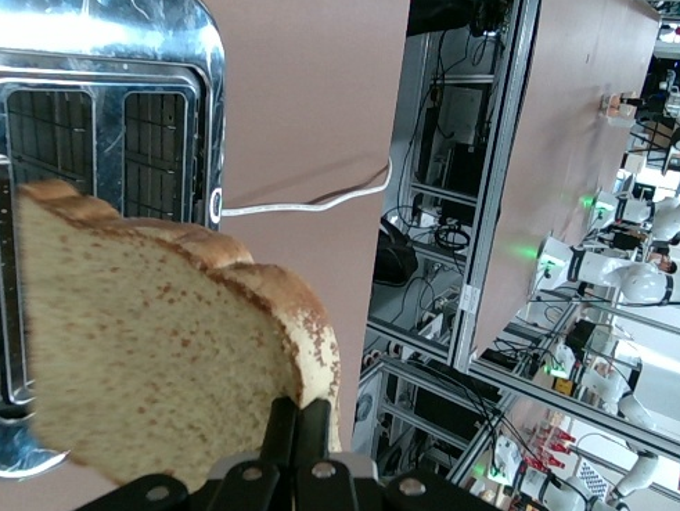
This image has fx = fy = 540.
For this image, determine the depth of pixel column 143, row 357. 19 centimeters.
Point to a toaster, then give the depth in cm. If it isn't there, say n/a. column 68, row 24, 21 centimeters
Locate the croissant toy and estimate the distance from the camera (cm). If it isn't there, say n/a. n/a
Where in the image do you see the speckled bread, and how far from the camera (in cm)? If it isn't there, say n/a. column 159, row 362, 18 centimeters
